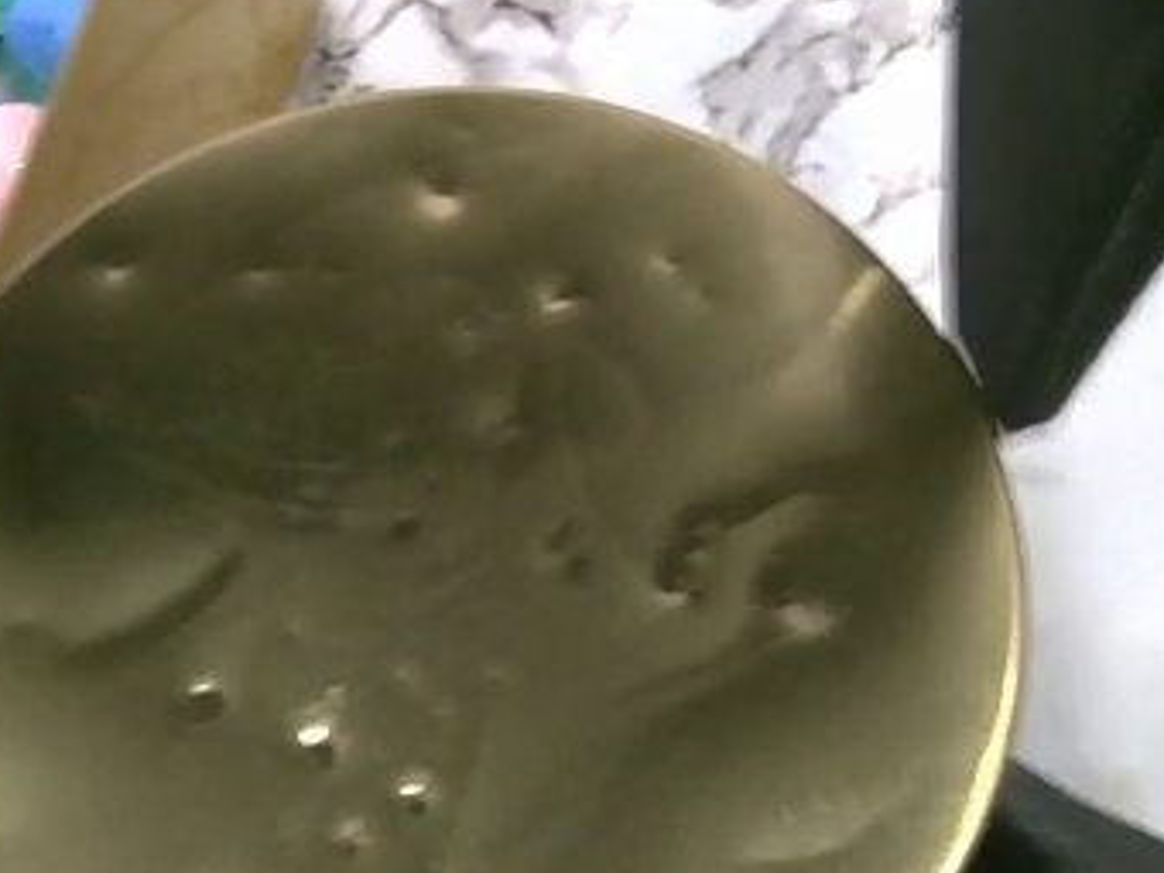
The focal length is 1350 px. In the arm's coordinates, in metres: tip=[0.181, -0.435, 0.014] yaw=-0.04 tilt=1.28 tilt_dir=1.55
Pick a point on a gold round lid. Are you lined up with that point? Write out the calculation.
Gold round lid: pixel (433, 614)
Where the gripper would land if lowered vertically: (502, 739)
Error right in the image ≈ 0.001 m
Error up in the image ≈ -0.010 m (measured parallel to the ground, though from here the point appears above the landing spot)
Image right, in the arm's axes = (cos(yaw), sin(yaw)) = (cos(-0.04), sin(-0.04)) = (0.999, -0.040)
Image up, in the arm's axes = (-sin(yaw), cos(yaw)) = (0.040, 0.999)
Move = error right · image right + error up · image up = 0.001 · (0.999, -0.040) + (-0.010) · (0.040, 0.999) = (0.001, -0.010) m
Goal = tip + move = (0.181, -0.435) + (0.001, -0.010) = (0.182, -0.445) m
Length of the move = √(0.001² + (-0.010)²) = 0.010 m
Lined up (within 0.02 m)? 0.010 < 0.02, so yes
